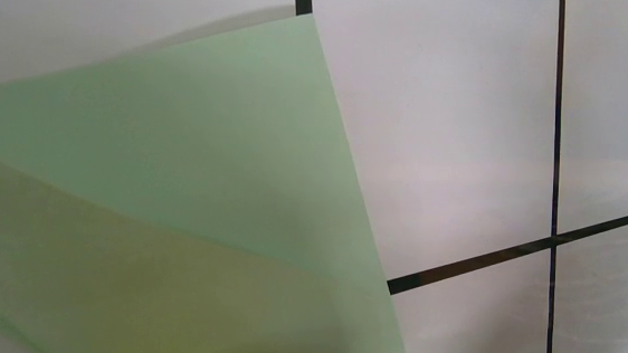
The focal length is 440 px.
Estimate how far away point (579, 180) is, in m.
0.162
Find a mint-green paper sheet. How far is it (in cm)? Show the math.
Location: (174, 244)
Edges: (10, 333), (375, 250)
Size in the image = sqrt((375 - 10)^2 + (333 - 250)^2) = 374 px
Actual size ≈ 7.2 cm
Depth = focal length * actual size / size in the image = 440 * 7.2 / 374 = 8.5 cm
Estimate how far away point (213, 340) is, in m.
0.084
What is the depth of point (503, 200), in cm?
13.5
